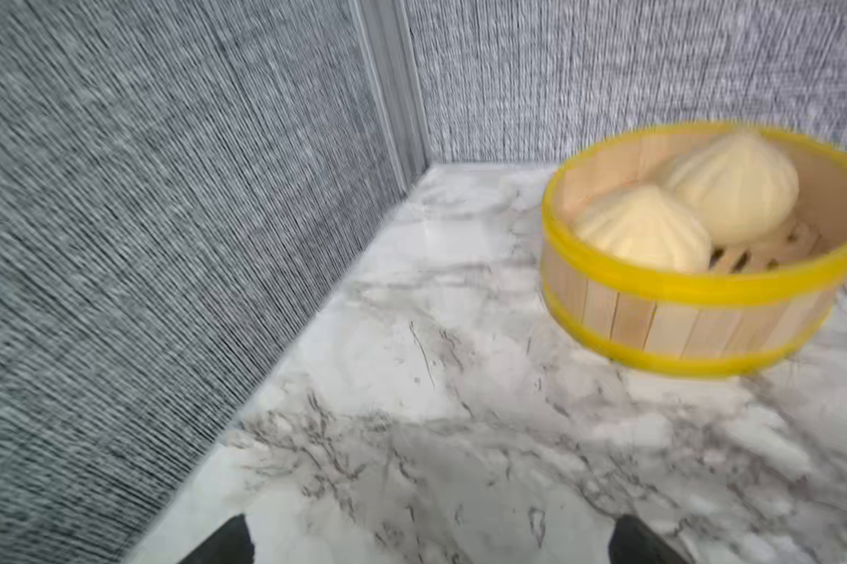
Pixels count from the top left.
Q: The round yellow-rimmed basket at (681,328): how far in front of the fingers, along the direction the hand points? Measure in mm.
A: 96 mm.
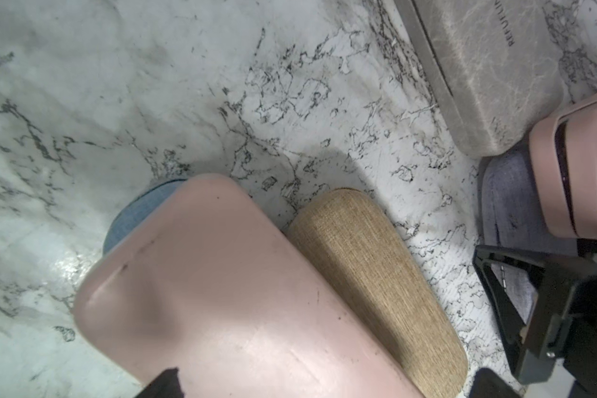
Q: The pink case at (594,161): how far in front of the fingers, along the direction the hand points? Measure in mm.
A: 94 mm.
